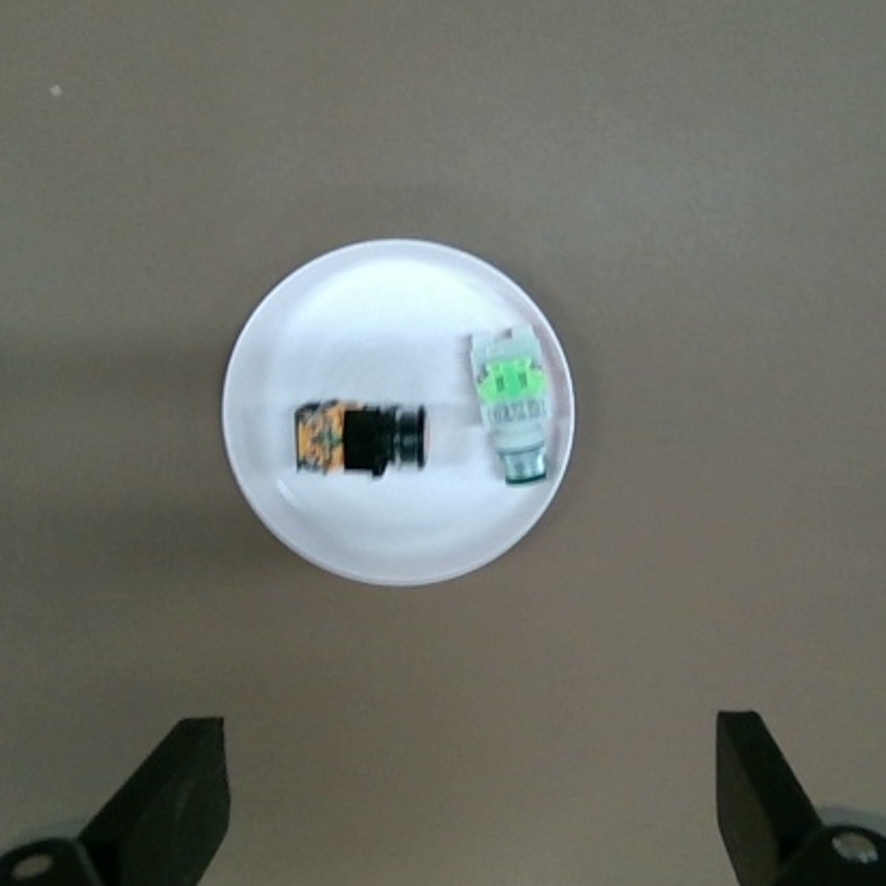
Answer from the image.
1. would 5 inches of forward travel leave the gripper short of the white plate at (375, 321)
Yes.
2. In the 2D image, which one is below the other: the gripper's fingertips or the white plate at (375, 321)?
The gripper's fingertips.
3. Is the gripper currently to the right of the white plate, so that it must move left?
Yes.
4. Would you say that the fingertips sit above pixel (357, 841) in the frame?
Yes.
